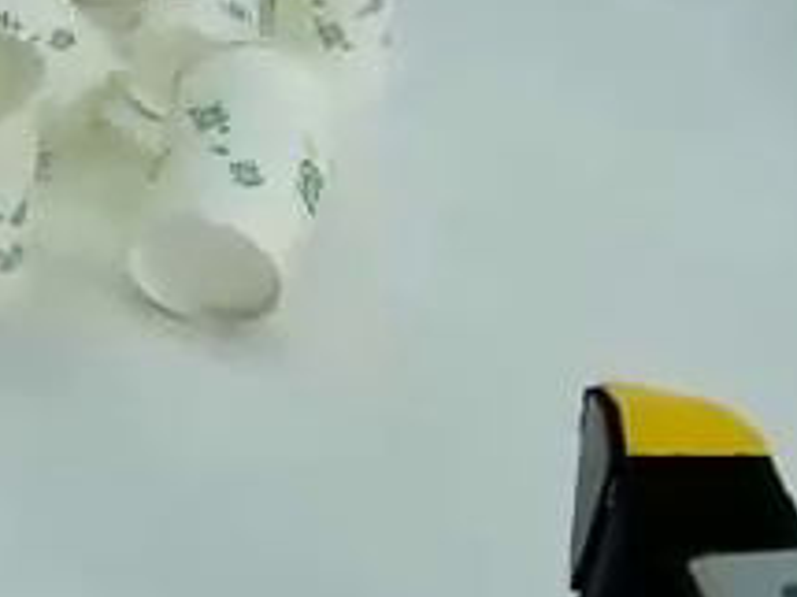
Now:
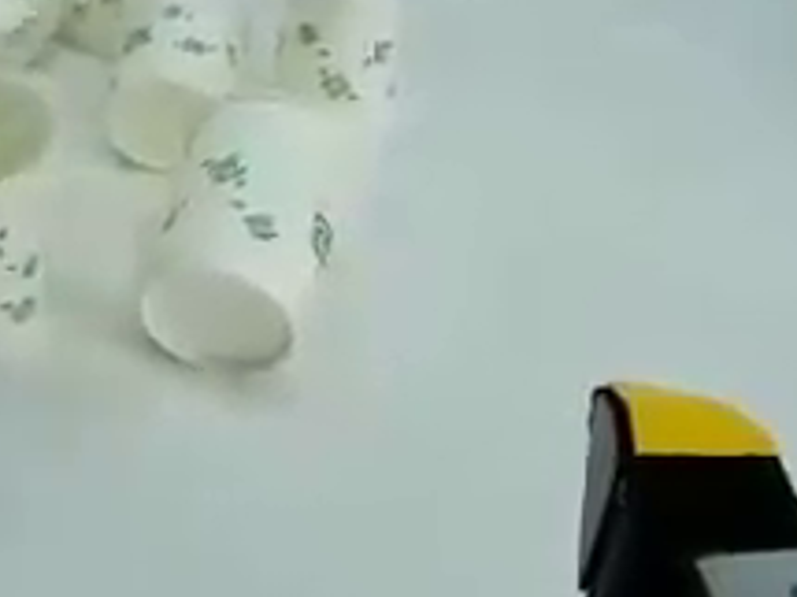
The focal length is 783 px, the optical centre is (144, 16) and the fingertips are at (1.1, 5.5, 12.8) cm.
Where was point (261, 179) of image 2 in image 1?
[245, 127]
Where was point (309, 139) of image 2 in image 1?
[297, 87]
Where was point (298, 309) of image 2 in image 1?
[286, 260]
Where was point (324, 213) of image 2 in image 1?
[312, 161]
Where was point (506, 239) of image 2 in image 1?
[496, 194]
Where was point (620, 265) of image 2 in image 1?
[611, 225]
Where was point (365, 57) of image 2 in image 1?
[360, 7]
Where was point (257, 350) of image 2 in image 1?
[246, 302]
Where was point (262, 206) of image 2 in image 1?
[246, 154]
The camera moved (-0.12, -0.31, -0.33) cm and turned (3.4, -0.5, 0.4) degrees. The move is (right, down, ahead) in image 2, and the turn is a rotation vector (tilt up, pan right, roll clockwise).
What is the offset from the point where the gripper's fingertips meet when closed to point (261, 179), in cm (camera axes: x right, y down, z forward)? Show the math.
In image 1: (245, 127)
Lens distortion: small
Without the rotation = (245, 127) rotated by (-3.4, 0.5, -0.4) degrees = (254, 174)
Parallax in x = 254 - 261 = -7 px, too small to triangulate
Depth by eye ≈ 25.9 cm
Right of the camera = (x - centre x) × depth / focal length = (261 - 144) × 25.9 / 783 = 3.9 cm
Down from the camera = (y - centre y) × depth / focal length = (179 - 16) × 25.9 / 783 = 5.4 cm
From the fingertips = (right, down, depth) - fingertips = (3.9, 5.4, 25.9) - (1.1, 5.5, 12.8) = (2.8, -0.1, 13.1) cm
Would closing now pinch that exact spot? no
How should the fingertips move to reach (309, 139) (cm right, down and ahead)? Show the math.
In image 1: (297, 87)
Lens distortion: small
Without the rotation = (297, 87) rotated by (-3.4, 0.5, -0.4) degrees = (306, 133)
Parallax in y = 133 - 139 = -6 px, too small to triangulate
Depth by eye ≈ 28.0 cm
Right of the camera = (x - centre x) × depth / focal length = (309 - 144) × 28.0 / 783 = 5.9 cm
Down from the camera = (y - centre y) × depth / focal length = (139 - 16) × 28.0 / 783 = 4.4 cm
From the fingertips = (right, down, depth) - fingertips = (5.9, 4.4, 28.0) - (1.1, 5.5, 12.8) = (4.8, -1.1, 15.2) cm
Would closing now pinch that exact spot? no
